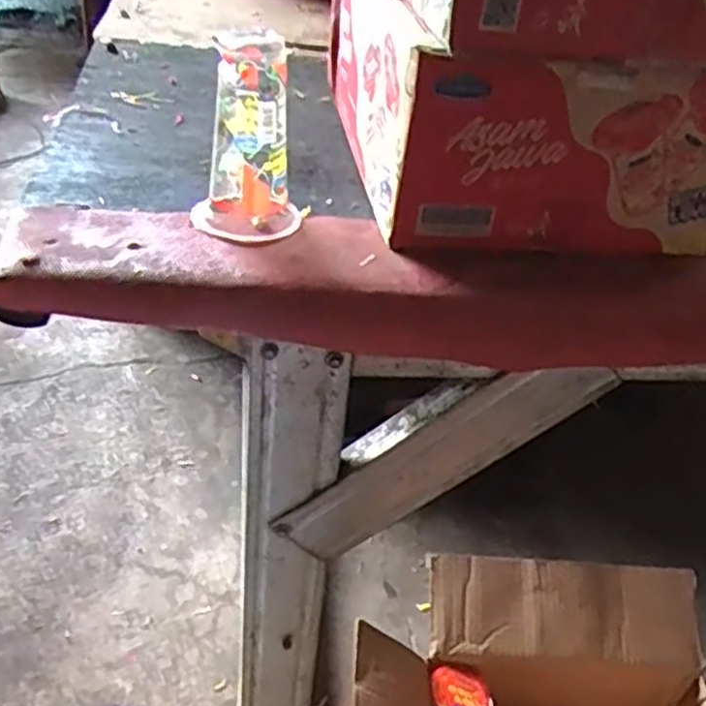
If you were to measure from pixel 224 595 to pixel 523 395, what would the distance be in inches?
25.59

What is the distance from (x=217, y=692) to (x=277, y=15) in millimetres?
834

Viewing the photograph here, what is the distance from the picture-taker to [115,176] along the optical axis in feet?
1.751

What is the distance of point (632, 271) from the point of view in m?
0.498

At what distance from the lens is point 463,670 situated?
2.837 ft

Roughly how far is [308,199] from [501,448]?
9.58 inches

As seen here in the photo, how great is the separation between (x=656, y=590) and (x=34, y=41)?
2.483 meters

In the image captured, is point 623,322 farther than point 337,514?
No

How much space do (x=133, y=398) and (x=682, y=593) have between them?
35.61 inches

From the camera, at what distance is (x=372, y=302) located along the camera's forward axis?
46.6 centimetres

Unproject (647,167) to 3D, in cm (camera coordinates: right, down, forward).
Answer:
(18.9, -12.0, 49.2)

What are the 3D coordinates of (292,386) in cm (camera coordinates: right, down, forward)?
(-4.3, 2.4, 54.5)

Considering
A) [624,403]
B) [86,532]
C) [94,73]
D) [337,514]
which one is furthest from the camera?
[624,403]

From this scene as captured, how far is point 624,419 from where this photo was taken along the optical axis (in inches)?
48.35

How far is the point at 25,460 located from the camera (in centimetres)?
118.7

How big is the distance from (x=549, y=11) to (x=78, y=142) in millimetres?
356

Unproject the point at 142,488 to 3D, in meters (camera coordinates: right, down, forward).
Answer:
(-0.328, 0.212, 1.177)

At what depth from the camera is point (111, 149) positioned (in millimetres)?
562

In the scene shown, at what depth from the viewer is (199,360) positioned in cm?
140.7

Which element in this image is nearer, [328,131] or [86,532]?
[328,131]

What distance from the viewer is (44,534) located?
1.087m

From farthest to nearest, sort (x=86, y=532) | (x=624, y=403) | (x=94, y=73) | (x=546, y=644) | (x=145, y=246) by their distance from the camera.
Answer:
(x=624, y=403), (x=86, y=532), (x=546, y=644), (x=94, y=73), (x=145, y=246)

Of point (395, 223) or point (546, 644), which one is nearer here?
point (395, 223)
